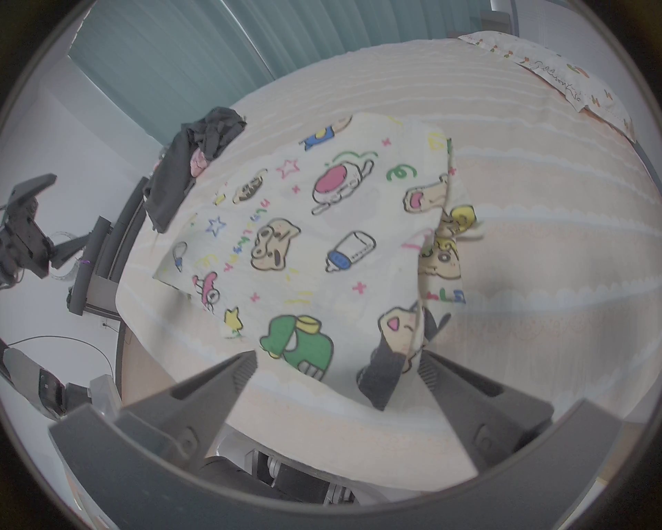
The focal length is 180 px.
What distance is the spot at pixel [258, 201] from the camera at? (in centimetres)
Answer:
16.3 centimetres
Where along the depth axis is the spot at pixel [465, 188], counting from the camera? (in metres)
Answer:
0.125 metres
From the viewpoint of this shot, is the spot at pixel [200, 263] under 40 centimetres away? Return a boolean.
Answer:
true
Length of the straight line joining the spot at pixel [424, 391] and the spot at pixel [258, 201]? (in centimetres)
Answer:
20.6 centimetres
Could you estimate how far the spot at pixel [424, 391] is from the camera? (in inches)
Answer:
3.5 inches
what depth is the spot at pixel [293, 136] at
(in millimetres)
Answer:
264 millimetres
